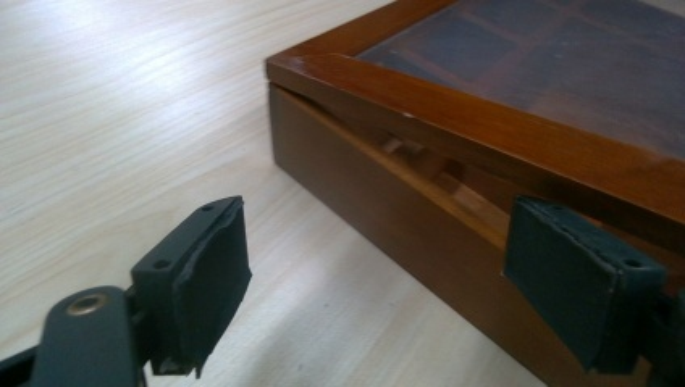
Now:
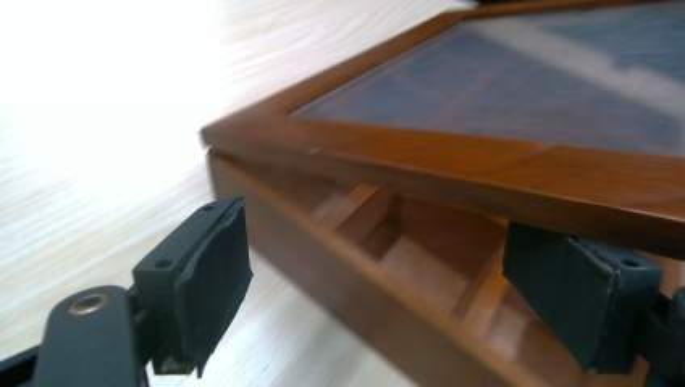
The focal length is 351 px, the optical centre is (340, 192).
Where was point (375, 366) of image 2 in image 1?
[440, 310]
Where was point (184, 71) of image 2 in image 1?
[229, 13]
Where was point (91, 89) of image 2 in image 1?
[137, 29]
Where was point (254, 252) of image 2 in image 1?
[309, 192]
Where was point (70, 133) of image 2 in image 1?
[120, 71]
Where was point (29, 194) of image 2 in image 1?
[86, 129]
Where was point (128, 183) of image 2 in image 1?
[179, 120]
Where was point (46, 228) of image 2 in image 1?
[103, 161]
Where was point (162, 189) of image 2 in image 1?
[213, 128]
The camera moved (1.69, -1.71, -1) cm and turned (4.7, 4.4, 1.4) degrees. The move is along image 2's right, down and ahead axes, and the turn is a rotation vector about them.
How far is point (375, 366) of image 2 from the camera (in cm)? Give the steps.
In image 1: (440, 310)
Lens distortion: small
Without the rotation = (440, 310) rotated by (-4.7, -4.4, -1.4) degrees = (417, 338)
Disparity in x = 417 - 375 = 42 px
Pixels from centre = 417 - 340 = 77 px
Depth = (focal length * move right - pixels from centre * move ahead) / disparity = (351 * 1.69 - 77 * (-1)) / 42 = (593.19 - (-77)) / 42 = 670.19 / 42 = 16.0 cm
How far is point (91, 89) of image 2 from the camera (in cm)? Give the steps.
In image 1: (137, 29)
Lens distortion: small
Without the rotation = (137, 29) rotated by (-4.7, -4.4, -1.4) degrees = (103, 61)
Disparity in y = 61 - 89 = -28 px
Pixels from centre = 61 - 192 = -131 px
Depth = (focal length * move down - pixels from centre * move ahead) / disparity = (351 * (-1.71) - (-131) * (-1)) / (-28) = (-600.21 - 131) / (-28) = -731.21 / (-28) = 26.1 cm
